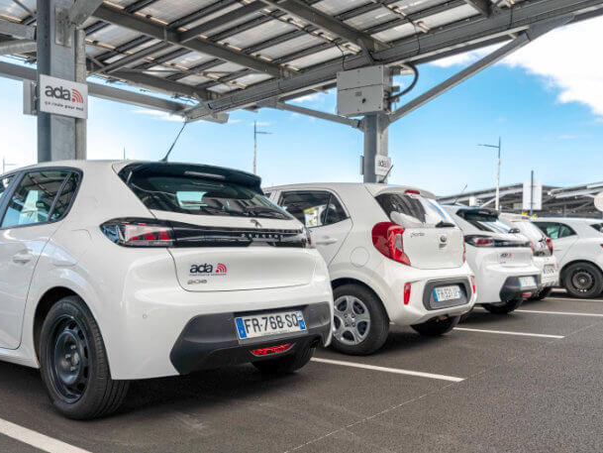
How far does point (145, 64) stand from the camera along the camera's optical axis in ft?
48.9

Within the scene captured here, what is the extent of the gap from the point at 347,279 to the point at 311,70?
1063 cm

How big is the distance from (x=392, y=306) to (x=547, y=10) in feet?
26.5

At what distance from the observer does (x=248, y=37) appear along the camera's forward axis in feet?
42.4

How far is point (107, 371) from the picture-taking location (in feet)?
10.6

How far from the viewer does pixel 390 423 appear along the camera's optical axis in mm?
3381

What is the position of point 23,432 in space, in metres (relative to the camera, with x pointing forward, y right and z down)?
(3.20, -1.53, 1.13)

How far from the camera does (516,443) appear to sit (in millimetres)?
3091

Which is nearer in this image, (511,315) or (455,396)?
(455,396)

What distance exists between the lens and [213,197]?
12.3 feet

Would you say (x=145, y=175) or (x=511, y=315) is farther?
(x=511, y=315)

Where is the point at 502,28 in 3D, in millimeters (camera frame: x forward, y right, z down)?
(11192, 3835, -3779)

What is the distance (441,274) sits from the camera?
532 centimetres

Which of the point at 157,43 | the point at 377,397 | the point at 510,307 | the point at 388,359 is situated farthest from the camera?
the point at 157,43

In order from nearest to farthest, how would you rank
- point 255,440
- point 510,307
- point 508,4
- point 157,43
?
point 255,440
point 510,307
point 508,4
point 157,43

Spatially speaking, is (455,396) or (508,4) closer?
(455,396)

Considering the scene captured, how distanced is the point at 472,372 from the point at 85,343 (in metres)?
2.96

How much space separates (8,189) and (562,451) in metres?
4.00

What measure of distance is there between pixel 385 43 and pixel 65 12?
7.37 meters

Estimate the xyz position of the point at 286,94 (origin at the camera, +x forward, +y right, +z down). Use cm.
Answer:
(1614, -41, -364)

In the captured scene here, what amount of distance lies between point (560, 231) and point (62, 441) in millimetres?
10209

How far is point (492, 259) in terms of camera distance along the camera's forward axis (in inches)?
274

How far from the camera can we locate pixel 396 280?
197 inches
